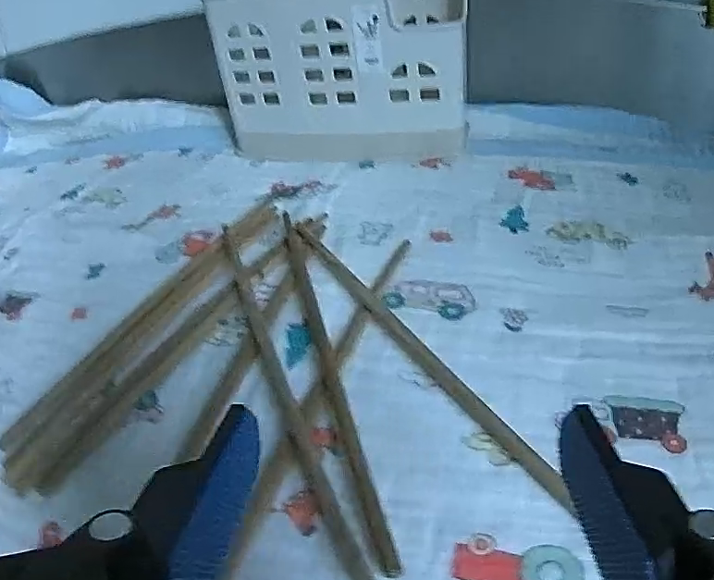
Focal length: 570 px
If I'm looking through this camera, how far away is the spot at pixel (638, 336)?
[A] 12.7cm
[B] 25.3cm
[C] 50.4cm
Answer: [B] 25.3cm
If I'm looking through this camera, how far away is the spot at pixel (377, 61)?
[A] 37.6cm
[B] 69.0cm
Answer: [A] 37.6cm
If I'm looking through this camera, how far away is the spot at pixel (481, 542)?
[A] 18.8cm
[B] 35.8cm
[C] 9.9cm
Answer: [A] 18.8cm
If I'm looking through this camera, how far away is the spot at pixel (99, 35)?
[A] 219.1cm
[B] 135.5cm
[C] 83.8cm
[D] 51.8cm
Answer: [D] 51.8cm
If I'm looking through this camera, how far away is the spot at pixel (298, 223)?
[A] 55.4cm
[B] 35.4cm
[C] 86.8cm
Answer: [B] 35.4cm
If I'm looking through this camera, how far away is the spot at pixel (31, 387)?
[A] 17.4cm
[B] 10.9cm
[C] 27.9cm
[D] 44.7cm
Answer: [C] 27.9cm
